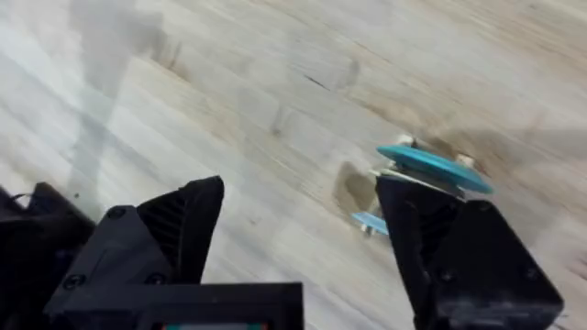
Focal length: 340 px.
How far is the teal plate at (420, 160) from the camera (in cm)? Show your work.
True span ≈ 9.7 cm
Edges: (383, 146), (490, 187)
Span in the image = √((490 - 383)² + (187 - 146)²) = 115 px
Depth = focal length · true span / span in the image = 340 · 9.7 / 115 = 28.7 cm
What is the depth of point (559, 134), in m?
0.35
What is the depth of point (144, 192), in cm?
53.1
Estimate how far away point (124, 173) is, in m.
0.54
